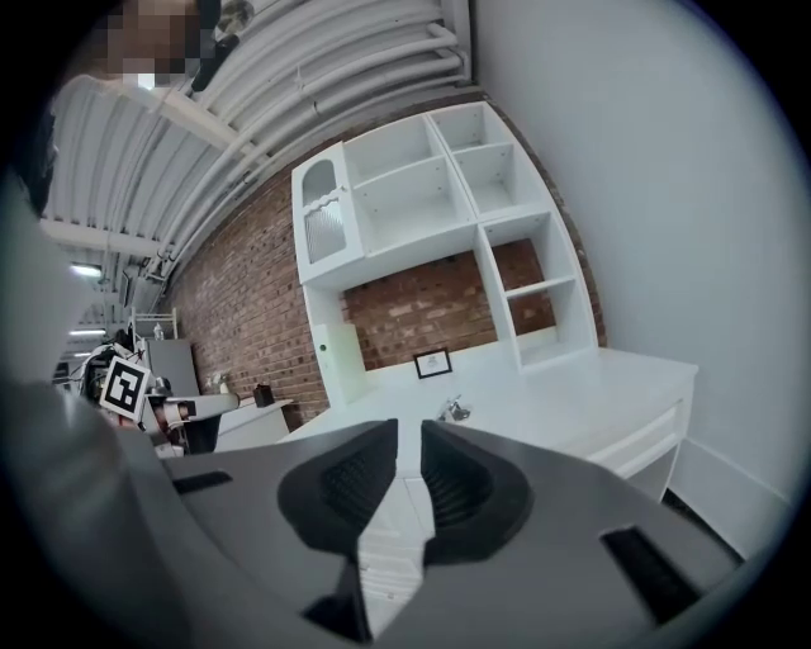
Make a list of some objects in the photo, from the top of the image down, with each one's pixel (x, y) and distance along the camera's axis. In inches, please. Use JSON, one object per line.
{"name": "small black box", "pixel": [262, 394], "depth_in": 38.3}
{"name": "silver metal faucet", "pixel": [451, 410], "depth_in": 16.6}

